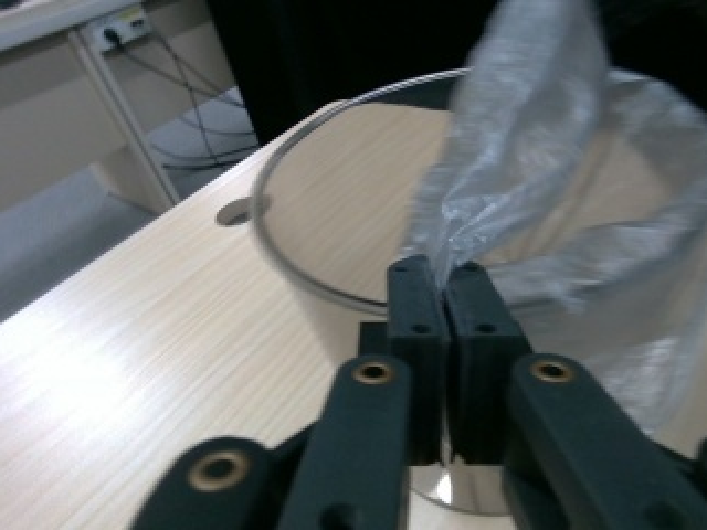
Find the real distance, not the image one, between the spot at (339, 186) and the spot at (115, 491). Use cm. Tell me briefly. The straight-line distance between the spot at (339, 186) and the spot at (115, 491) is 22.1 centimeters.
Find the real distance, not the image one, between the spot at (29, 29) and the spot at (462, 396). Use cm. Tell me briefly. The straight-line distance between the spot at (29, 29) and the spot at (462, 396) is 165.4 centimeters.
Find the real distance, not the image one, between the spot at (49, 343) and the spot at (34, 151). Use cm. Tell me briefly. The straight-line distance between the spot at (49, 343) and the spot at (34, 151) is 132.5 centimeters.
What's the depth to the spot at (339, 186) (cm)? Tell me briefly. In this image, the depth of the spot at (339, 186) is roughly 22.6 centimeters.
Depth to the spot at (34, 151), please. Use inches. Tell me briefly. In this image, the depth of the spot at (34, 151) is roughly 58.0 inches.
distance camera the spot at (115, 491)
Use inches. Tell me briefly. The distance between the lens and the spot at (115, 491) is 11.3 inches.
